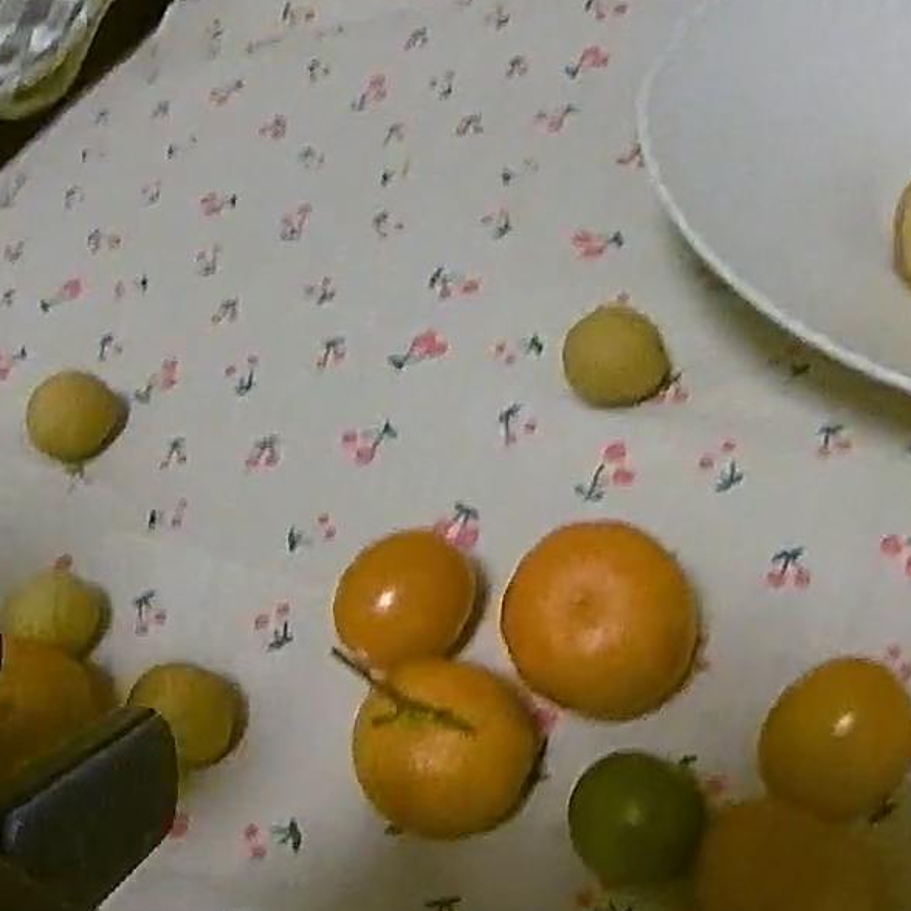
- Which way should someone move the shiny orange fruit at (x=597, y=614) so it appears centred left-to-right in the photo, with the camera unchanged?
- left
- At a 10 cm opening, is the shiny orange fruit at (x=597, y=614) narrow enough for the gripper fingers? True or false?
- true
